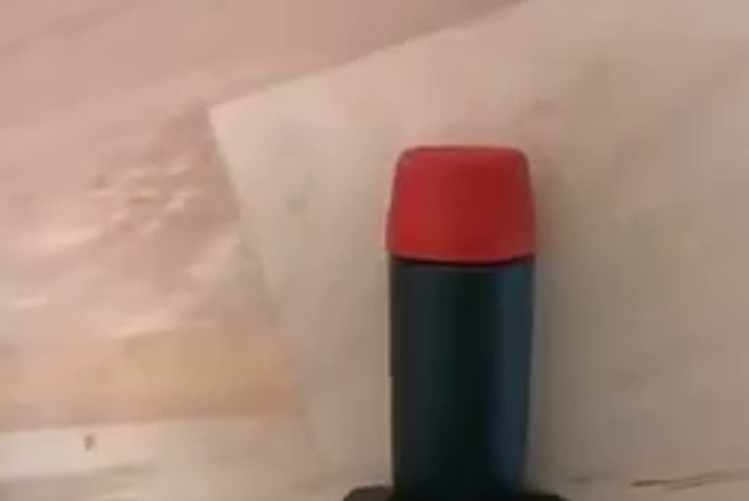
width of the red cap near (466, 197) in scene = 1.3 cm
